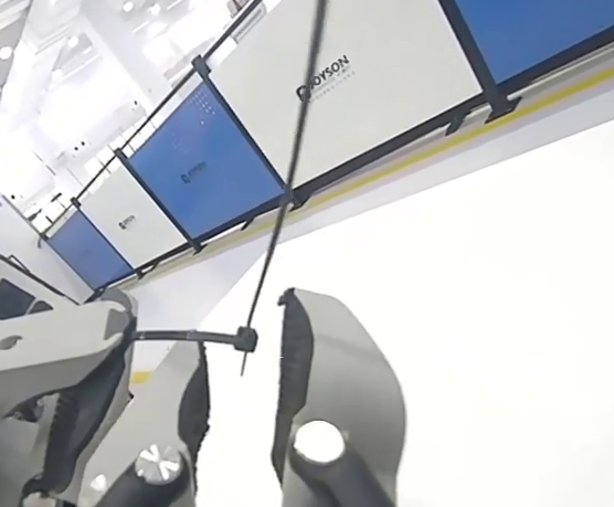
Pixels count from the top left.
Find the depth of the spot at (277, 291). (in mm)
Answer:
588 mm.
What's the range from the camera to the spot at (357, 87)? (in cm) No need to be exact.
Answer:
245 cm.
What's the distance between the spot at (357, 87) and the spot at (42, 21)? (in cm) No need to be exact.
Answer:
409 cm.
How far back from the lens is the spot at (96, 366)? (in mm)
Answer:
112 mm.
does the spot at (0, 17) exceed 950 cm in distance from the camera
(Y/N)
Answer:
N.
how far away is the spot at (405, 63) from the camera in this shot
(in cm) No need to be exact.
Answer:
228 cm.
